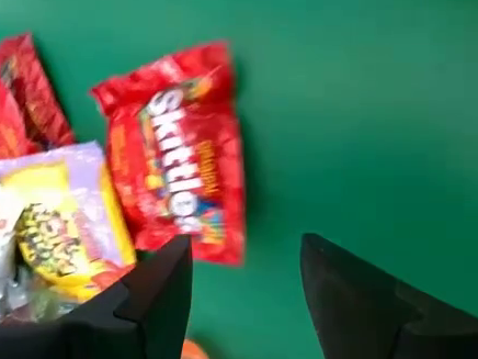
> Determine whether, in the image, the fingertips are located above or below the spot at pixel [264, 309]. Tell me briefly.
In the image, the fingertips are above the spot at pixel [264, 309].
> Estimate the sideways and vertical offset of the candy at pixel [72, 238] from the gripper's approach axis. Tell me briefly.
Go 81 mm left and 25 mm down.
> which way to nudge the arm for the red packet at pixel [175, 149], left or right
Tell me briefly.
Left, as far as I can tell.
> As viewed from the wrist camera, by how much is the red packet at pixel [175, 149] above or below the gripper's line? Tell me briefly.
22 mm up.
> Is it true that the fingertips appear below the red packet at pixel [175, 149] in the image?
Yes.
